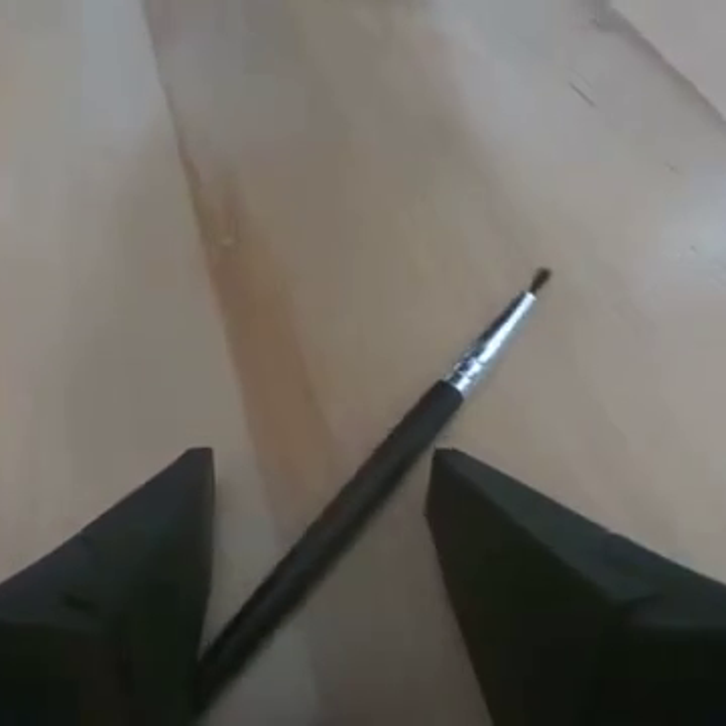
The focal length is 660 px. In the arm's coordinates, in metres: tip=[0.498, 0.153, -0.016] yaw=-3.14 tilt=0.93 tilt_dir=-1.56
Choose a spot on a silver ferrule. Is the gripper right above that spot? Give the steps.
Silver ferrule: pixel (482, 353)
Spot straight below the gripper: (331, 477)
Error right in the picture: about 0.028 m
Error up in the picture: about 0.021 m
Picture right, in the arm's axes = (cos(yaw), sin(yaw)) = (cos(-3.14), sin(-3.14)) = (-1.000, -0.002)
Picture up, in the arm's axes = (-sin(yaw), cos(yaw)) = (0.002, -1.000)
Move = error right * picture right + error up * picture up = 0.028 * (-1.000, -0.002) + 0.021 * (0.002, -1.000) = (-0.028, -0.021) m
Goal = tip + move = (0.498, 0.153) + (-0.028, -0.021) = (0.470, 0.132) m
Length of the move = sqrt((-0.028)^2 + (-0.021)^2) = 0.035 m
Lined up (within 0.02 m)? 0.035 >= 0.02, so no
